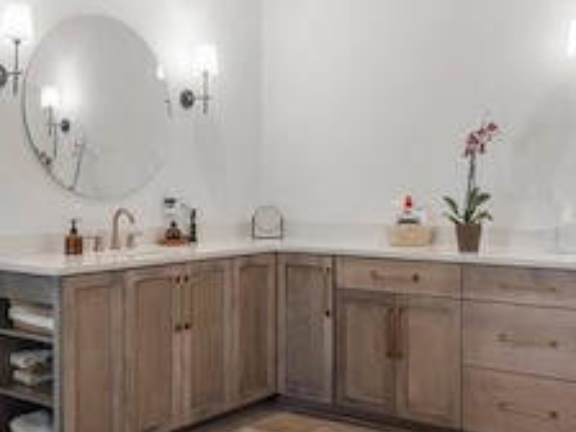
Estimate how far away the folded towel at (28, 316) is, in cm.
328.6
